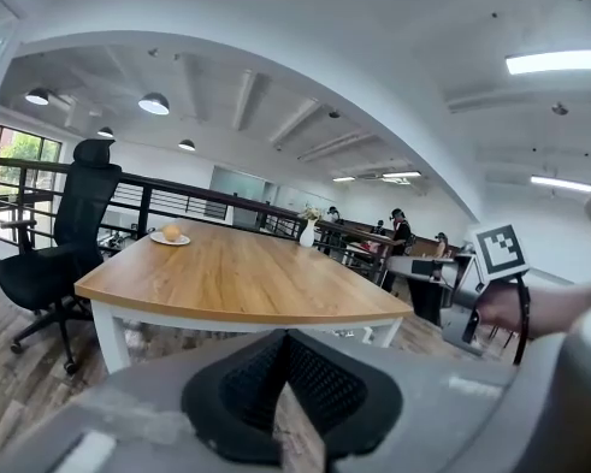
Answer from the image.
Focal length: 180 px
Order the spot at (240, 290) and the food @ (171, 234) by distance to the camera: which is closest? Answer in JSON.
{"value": "spot at (240, 290)"}
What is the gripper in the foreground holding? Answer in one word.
Nothing
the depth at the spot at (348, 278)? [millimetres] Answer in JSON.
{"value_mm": 832}
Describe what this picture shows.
A wide-angle view from a gripper shows a wooden table with a plate of food and a vase on it, a black office chair to the left, and people beyond a dark railing in a bright room.
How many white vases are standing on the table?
One vase
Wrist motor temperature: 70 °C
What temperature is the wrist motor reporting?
70 °C
